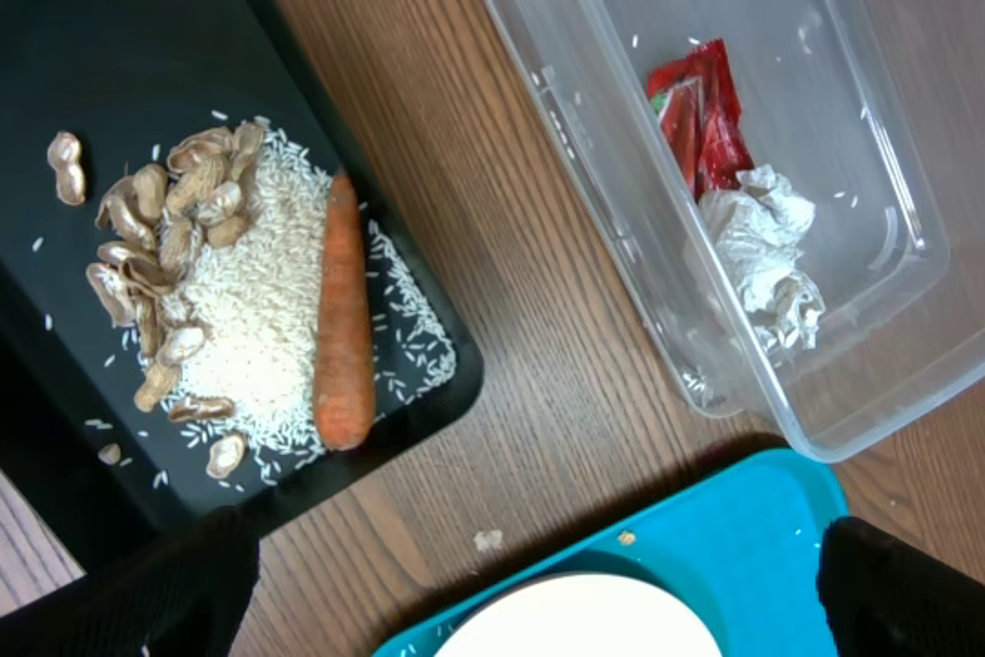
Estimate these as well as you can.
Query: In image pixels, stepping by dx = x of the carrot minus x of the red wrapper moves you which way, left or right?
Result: Left.
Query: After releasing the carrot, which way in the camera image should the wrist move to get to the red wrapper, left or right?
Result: Right.
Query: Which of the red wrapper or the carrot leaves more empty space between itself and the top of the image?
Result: The carrot.
